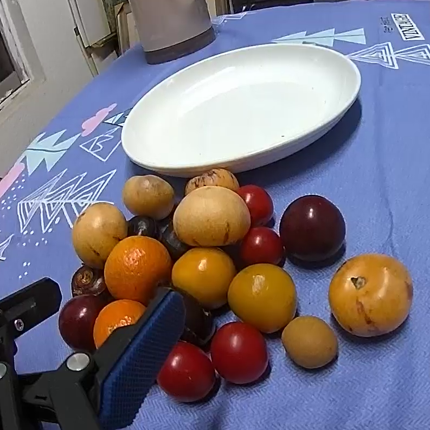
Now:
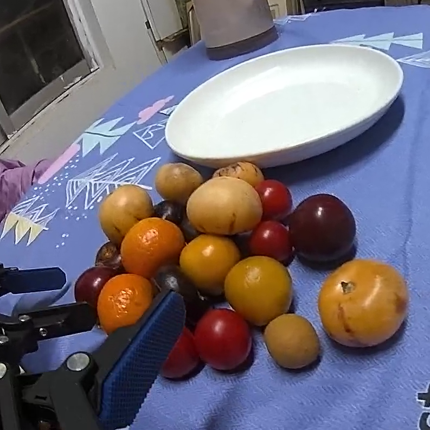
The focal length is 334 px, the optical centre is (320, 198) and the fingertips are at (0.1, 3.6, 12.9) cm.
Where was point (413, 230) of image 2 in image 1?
[395, 222]
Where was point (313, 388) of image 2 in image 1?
[339, 383]
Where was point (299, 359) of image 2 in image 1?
[323, 358]
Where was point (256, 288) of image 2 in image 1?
[265, 296]
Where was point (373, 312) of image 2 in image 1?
[389, 302]
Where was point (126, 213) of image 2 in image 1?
[104, 234]
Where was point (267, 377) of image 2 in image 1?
[290, 381]
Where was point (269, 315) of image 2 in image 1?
[281, 321]
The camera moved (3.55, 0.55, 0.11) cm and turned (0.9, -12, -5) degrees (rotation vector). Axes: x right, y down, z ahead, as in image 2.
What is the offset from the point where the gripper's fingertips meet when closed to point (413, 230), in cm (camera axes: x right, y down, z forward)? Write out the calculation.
Same point in image 1: (395, 222)
Lens distortion: small
Without the rotation = (395, 222) rotated by (-0.9, 12, 5) degrees = (471, 239)
Shift in x = 471 - 413 = 58 px
Pixels from centre = 471 - 320 = 151 px
Depth = (focal length × move right - pixels from centre × move ahead) / shift = (334 × 3.55 - 151 × 0.11) / 58 = (1185.7 - 16.61) / 58 = 1169.09 / 58 = 20.2 cm
Right of the camera ≈ 5.8 cm
Down from the camera ≈ 2.0 cm
Offset = (right, down, depth) - fingertips = (5.8, 2.0, 20.2) - (0.1, 3.6, 12.9) = (5.7, -1.6, 7.3) cm
Between the fingers? no
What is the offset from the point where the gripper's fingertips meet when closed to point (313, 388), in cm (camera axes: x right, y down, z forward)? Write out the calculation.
Same point in image 1: (339, 383)
Lens distortion: large, but it mostly cancels out here
Without the rotation = (339, 383) rotated by (-0.9, 12, 5) degrees = (394, 400)
Shift in x = 394 - 313 = 81 px
Pixels from centre = 394 - 320 = 74 px
Depth = (focal length × move right - pixels from centre × move ahead) / shift = (334 × 3.55 - 74 × 0.11) / 81 = (1185.7 - 8.14) / 81 = 1177.56 / 81 = 14.5 cm
Right of the camera ≈ -0.3 cm
Down from the camera ≈ 9.3 cm
Offset = (right, down, depth) - fingertips = (-0.3, 9.3, 14.5) - (0.1, 3.6, 12.9) = (-0.4, 5.7, 1.6) cm
Between the fingers? no
